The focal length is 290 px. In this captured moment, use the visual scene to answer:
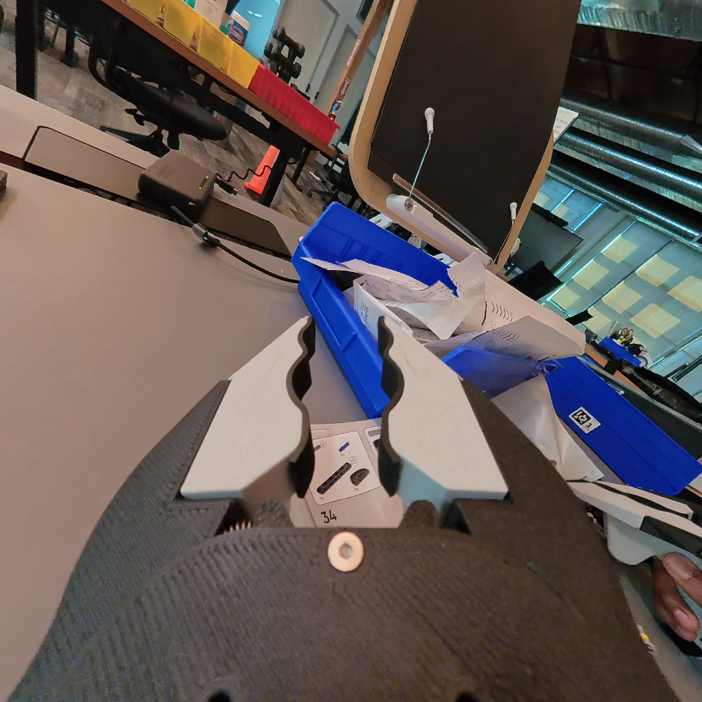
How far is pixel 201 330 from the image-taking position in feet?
0.716

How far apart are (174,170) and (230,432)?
389mm

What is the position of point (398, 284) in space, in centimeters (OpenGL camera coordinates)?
(4.6, 6.5, -28.7)

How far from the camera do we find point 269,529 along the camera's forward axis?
0.054 m

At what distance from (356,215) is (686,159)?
5473mm

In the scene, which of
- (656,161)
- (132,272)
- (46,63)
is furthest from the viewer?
(656,161)

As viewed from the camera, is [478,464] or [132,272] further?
[132,272]

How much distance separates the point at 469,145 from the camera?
0.358m

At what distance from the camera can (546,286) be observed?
2.399 metres

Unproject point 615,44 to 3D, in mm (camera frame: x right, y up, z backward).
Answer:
(2885, 3344, -3213)

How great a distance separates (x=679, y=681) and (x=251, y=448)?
1.337ft

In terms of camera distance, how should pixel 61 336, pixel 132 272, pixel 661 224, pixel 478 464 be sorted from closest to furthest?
pixel 478 464, pixel 61 336, pixel 132 272, pixel 661 224

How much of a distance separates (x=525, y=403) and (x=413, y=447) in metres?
0.324

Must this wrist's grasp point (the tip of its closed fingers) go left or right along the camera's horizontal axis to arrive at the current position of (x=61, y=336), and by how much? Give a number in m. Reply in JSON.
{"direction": "left", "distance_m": 0.155}

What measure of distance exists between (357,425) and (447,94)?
363mm

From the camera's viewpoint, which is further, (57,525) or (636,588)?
(636,588)

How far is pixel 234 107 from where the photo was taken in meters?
1.263

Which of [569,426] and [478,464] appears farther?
[569,426]

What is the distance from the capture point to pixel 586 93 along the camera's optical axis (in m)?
4.009

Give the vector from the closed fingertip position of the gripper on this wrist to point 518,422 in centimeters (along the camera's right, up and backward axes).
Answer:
(19.1, -9.6, -18.3)

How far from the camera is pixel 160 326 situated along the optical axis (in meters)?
0.200

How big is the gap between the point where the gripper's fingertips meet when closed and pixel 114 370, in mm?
132

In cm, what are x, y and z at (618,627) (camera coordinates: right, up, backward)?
(4.1, -4.2, -4.5)

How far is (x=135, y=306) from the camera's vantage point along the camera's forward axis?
0.200 meters

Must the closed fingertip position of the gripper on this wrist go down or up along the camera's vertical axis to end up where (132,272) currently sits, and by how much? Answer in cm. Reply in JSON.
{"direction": "up", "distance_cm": 4.4}

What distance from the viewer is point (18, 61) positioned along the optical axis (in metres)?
1.107

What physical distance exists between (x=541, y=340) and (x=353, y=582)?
0.887 ft
